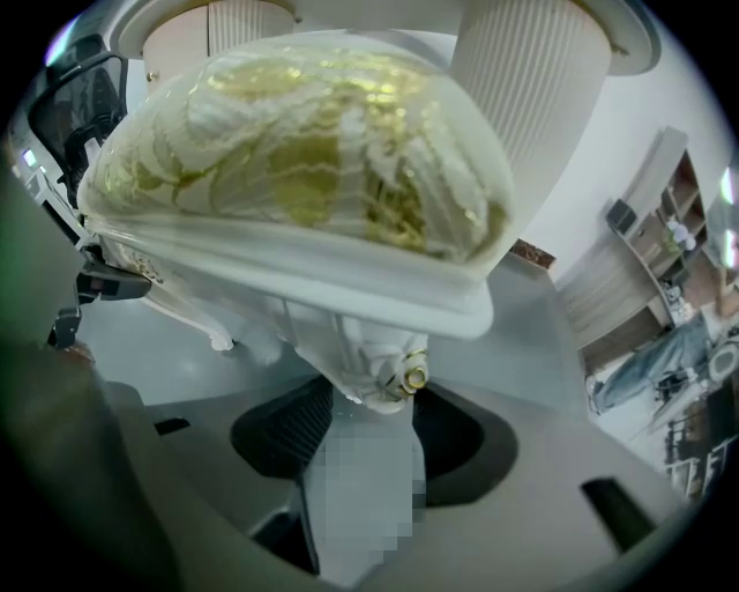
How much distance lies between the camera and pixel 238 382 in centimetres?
32.9

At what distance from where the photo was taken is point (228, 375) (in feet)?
1.087

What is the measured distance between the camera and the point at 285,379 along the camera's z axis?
13.88 inches

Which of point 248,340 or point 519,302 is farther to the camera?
point 519,302

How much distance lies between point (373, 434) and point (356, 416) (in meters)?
0.054

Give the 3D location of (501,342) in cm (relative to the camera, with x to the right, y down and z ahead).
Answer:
(39.0, 14.5, 43.7)

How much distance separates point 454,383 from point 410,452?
0.621ft

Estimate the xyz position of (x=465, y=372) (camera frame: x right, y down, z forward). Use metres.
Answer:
(0.242, 0.200, 0.389)

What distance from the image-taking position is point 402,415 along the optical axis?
33.7 cm

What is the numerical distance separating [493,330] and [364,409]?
0.427 metres

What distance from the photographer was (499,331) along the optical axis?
45.6cm

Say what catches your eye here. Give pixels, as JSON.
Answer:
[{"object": "cushion", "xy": [300, 152]}]

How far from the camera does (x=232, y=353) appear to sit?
36.0cm

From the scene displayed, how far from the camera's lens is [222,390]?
31.0 cm

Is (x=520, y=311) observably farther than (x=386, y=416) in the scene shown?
Yes

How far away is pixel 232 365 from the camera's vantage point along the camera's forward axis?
1.131 ft

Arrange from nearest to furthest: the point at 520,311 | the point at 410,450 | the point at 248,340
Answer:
the point at 410,450, the point at 248,340, the point at 520,311

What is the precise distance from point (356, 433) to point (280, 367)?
0.227 metres
